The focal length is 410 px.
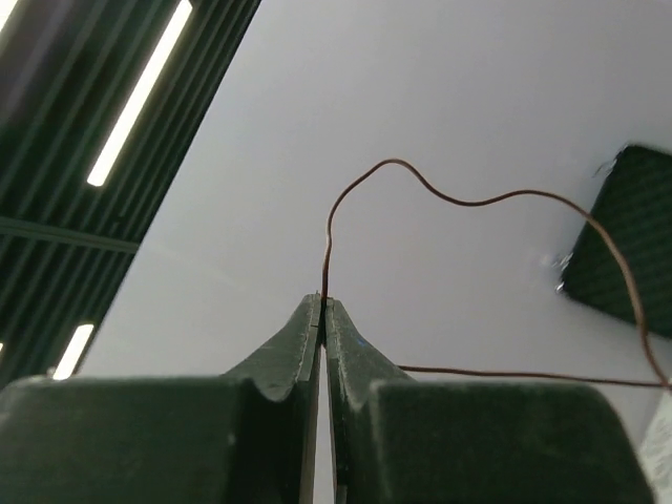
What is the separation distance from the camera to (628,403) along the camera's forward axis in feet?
2.36

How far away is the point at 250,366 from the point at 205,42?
9.964 feet

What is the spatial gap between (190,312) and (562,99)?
2.669 ft

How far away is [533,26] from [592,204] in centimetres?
36.0

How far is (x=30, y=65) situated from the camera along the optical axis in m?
1.62

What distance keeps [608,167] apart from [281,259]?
63.2 cm

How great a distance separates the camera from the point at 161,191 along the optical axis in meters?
2.86

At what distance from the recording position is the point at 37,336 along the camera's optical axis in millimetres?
2244

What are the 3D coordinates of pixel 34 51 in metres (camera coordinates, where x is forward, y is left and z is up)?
(1.618, 1.167, 0.810)

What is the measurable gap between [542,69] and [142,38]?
2.09m

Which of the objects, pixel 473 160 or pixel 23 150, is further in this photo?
pixel 23 150

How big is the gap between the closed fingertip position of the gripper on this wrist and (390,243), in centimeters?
64.5

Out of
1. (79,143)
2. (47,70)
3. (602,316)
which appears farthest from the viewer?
(79,143)

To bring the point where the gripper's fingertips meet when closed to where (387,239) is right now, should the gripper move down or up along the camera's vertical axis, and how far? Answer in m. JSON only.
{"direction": "up", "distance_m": 0.048}

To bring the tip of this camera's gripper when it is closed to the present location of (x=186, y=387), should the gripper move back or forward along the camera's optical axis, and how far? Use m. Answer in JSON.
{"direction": "back", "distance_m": 0.116}

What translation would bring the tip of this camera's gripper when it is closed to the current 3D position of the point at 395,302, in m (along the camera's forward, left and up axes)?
(0.622, -0.128, -0.070)

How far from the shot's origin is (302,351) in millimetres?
93

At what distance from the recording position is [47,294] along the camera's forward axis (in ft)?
7.14

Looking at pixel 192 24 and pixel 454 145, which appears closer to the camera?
pixel 454 145

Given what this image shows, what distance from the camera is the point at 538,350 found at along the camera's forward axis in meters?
0.74

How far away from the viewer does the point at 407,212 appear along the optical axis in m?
0.79

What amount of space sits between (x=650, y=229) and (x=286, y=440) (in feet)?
2.82

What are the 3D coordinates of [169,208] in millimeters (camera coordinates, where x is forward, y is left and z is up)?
(794, 306, 92)

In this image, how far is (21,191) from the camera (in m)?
1.81

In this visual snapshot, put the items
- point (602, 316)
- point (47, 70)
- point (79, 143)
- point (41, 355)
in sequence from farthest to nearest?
point (41, 355), point (79, 143), point (47, 70), point (602, 316)

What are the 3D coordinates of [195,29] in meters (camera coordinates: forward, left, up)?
(2.507, 0.811, 1.388)

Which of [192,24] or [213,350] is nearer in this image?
[213,350]
